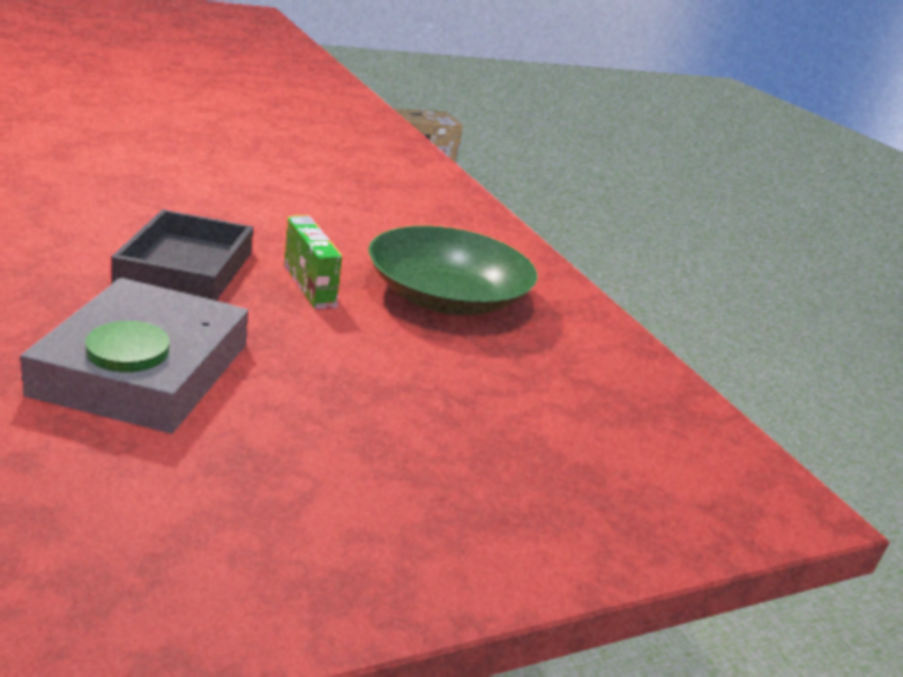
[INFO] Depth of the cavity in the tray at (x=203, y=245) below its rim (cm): 2.0
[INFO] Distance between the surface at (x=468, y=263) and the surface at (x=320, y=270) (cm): 16.0
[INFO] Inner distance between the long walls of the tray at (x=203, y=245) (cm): 6.9
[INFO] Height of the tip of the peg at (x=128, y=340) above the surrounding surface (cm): 0.8
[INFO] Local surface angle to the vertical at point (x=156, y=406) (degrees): 0
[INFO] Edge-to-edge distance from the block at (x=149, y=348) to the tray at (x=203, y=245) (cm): 3.6
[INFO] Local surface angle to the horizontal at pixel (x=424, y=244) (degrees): 49
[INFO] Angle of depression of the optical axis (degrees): 29
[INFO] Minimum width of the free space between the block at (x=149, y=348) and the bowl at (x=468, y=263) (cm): 11.7
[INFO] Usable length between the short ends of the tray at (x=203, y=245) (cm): 9.3
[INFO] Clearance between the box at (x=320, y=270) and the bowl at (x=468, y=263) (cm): 3.0
